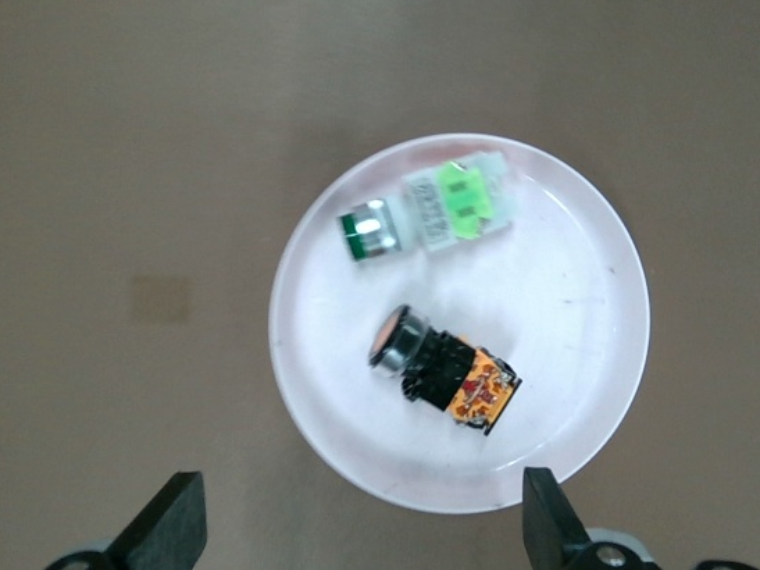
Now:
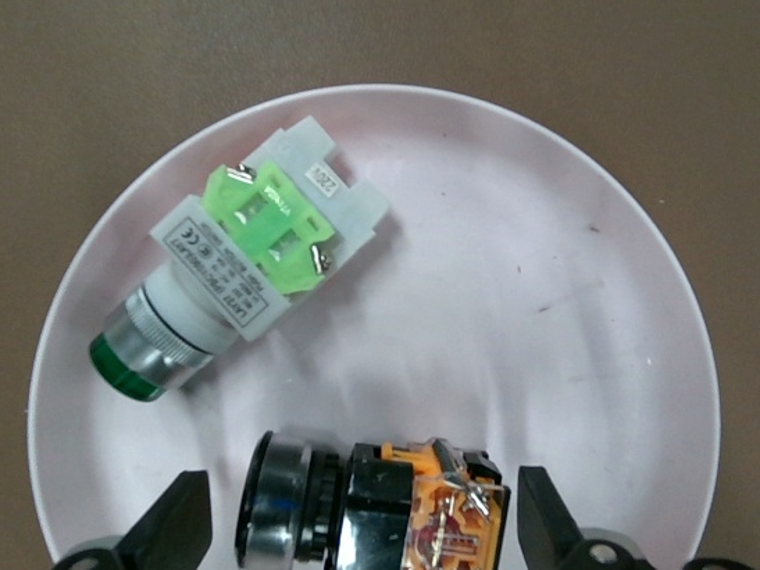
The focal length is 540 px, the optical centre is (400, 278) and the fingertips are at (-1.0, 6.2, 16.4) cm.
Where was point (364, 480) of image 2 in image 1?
[451, 346]
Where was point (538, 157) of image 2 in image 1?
[600, 220]
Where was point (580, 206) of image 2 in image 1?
[610, 255]
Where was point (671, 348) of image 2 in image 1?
[625, 349]
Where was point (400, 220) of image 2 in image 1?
[514, 223]
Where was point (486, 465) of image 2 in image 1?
[509, 367]
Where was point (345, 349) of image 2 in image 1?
[455, 279]
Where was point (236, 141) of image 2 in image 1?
[451, 147]
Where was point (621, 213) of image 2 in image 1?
[630, 267]
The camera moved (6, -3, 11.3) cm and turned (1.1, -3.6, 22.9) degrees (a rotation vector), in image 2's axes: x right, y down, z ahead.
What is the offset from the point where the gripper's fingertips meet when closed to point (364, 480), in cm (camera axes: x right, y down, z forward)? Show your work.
Match in image 1: (451, 346)
Lens distortion: small
With the camera's turn undone = (451, 346) rotated by (-1.1, 3.6, -22.9) degrees = (510, 325)
Parallax in y = 325 - 480 = -155 px
Pixels from centre = 325 - 278 = 47 px
Depth = (focal length × move down - pixels from centre × move ahead) / parallax = (540 × (-3) - 47 × 11.3) / (-155) = (-1620 - 531.1) / (-155) = -2151.1 / (-155) = 13.9 cm
Right of the camera = (x - centre x) × depth / focal length = (364 - 400) × 13.9 / 540 = -0.9 cm
Down from the camera = (y - centre y) × depth / focal length = (480 - 278) × 13.9 / 540 = 5.2 cm
Offset = (right, down, depth) - fingertips = (-0.9, 5.2, 13.9) - (-1.0, 6.2, 16.4) = (0.1, -1.0, -2.5) cm
If I closed now, would that point be between the fingertips? maybe
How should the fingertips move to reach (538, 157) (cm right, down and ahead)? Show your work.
Match in image 1: (600, 220)
Lens distortion: small
With the camera's turn undone = (600, 220) rotated by (-1.1, 3.6, -22.9) degrees = (600, 147)
Parallax in x = 600 - 538 = 62 px
Pixels from centre = 600 - 400 = 200 px
Depth = (focal length × move right - pixels from centre × move ahead) / parallax = (540 × 6 - 200 × 11.3) / 62 = (3240 - 2260) / 62 = 980 / 62 = 15.8 cm
Right of the camera = (x - centre x) × depth / focal length = (538 - 400) × 15.8 / 540 = 4.0 cm
Down from the camera = (y - centre y) × depth / focal length = (157 - 278) × 15.8 / 540 = -3.5 cm
Offset = (right, down, depth) - fingertips = (4.0, -3.5, 15.8) - (-1.0, 6.2, 16.4) = (5.0, -9.7, -0.6) cm
If I closed now, would that point be between the fingertips? no
